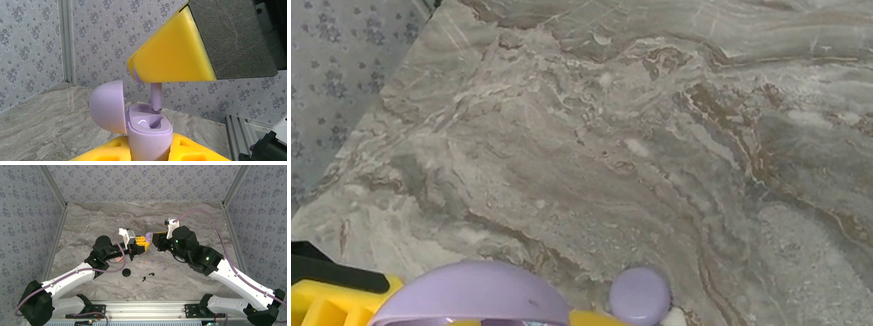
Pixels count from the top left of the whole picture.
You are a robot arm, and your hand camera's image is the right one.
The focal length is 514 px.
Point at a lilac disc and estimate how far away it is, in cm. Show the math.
Pixel: (640, 296)
Edges: (613, 282), (669, 310)
Size in the image = sqrt((669 - 613)**2 + (310 - 282)**2) = 63 px
Physical size ~ 4.9 cm
Distance from the camera = focal length * physical size / size in the image = 514 * 4.9 / 63 = 40.0 cm
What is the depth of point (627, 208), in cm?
48.7
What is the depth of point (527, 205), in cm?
53.9
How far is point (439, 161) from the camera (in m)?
0.638
